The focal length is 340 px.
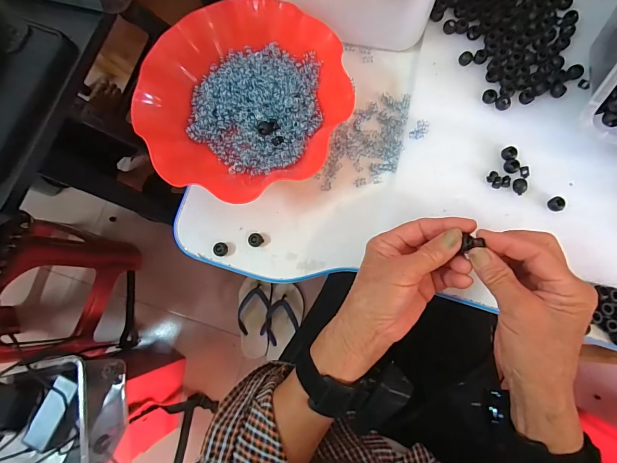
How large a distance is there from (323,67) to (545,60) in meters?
0.253

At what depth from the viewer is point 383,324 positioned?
0.282 m

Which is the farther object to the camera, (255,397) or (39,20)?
(39,20)

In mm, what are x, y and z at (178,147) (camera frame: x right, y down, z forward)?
(-146, -95, 392)

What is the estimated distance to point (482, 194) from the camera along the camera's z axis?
1.181ft

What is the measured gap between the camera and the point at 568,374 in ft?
0.774

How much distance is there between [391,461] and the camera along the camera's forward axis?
365mm

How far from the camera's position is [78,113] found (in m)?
0.460

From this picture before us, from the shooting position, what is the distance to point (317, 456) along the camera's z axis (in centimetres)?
38.2

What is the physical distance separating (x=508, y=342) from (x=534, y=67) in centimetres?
31.3

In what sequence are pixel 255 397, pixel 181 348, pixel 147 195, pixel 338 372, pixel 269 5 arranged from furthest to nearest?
pixel 181 348 > pixel 147 195 > pixel 269 5 > pixel 255 397 > pixel 338 372

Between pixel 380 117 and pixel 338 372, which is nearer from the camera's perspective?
pixel 338 372

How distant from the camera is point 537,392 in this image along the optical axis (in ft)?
0.806

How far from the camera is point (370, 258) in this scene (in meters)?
0.304

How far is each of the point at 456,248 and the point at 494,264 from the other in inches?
1.26

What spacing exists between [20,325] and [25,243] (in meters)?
0.537

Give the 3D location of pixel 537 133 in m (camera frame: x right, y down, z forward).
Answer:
(0.251, -0.107, 0.358)

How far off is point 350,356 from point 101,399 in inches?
25.19

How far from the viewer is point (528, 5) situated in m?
0.384

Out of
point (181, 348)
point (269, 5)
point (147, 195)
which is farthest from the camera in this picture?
point (181, 348)

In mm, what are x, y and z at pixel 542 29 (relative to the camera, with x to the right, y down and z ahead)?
(271, -233, 375)

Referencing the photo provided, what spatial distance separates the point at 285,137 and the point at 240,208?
0.096m

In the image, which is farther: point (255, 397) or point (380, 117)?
point (380, 117)
